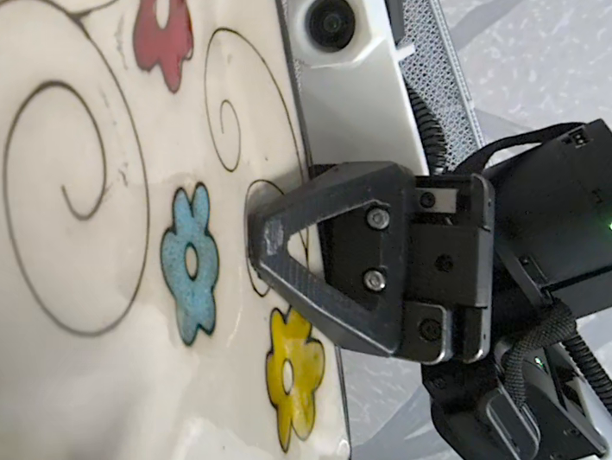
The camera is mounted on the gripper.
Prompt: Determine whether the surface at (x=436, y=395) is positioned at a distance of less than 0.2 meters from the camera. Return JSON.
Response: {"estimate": false}

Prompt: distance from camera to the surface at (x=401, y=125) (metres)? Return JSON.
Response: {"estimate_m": 0.265}

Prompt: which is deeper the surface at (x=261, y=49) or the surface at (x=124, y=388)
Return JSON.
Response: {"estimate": "surface at (x=261, y=49)"}

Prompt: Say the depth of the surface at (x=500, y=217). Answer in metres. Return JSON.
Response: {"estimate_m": 0.313}

